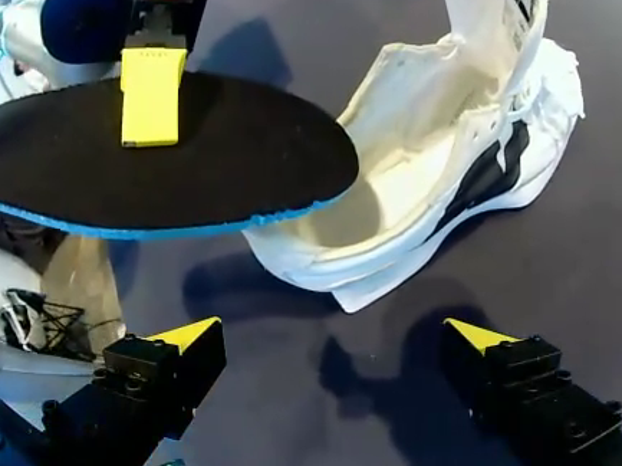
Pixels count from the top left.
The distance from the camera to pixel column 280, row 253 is 13.9 centimetres.
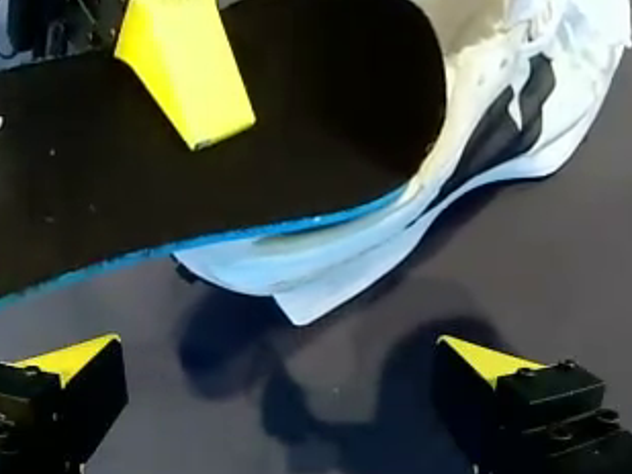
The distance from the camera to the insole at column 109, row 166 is 8.4 centimetres.
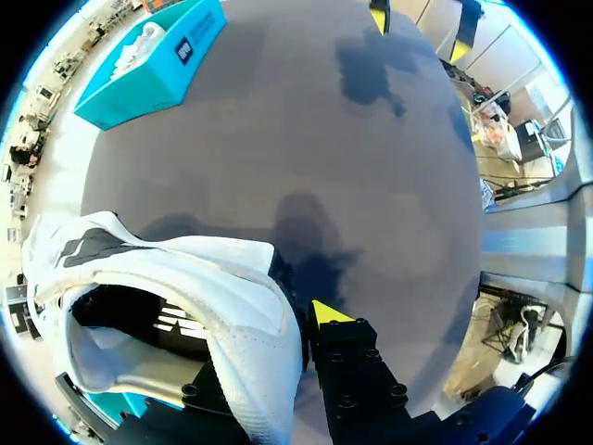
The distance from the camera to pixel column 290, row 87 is 28.5 centimetres.
